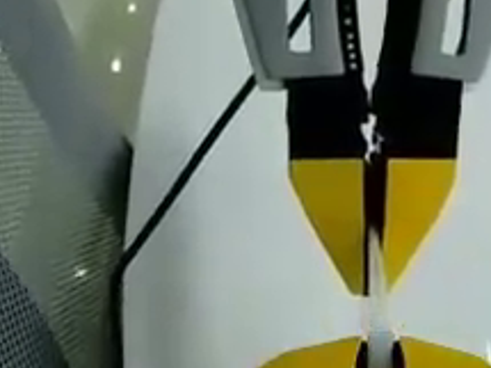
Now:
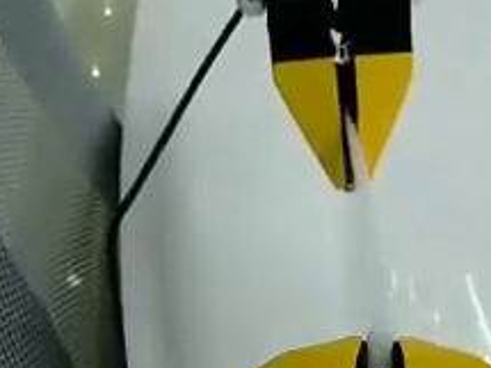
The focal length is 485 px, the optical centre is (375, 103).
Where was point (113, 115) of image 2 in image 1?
[123, 139]
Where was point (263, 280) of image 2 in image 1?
[268, 319]
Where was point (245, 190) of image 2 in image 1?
[255, 223]
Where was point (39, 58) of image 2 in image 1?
[49, 72]
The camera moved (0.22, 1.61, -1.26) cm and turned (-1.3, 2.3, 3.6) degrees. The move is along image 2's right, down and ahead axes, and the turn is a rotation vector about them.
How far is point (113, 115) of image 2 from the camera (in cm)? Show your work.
Same point in image 1: (123, 139)
Lens distortion: too large to triangulate
Estimated depth: about 30.8 cm
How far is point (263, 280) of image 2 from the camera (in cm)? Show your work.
Same point in image 1: (268, 319)
Lens distortion: too large to triangulate
Estimated depth: about 24.5 cm
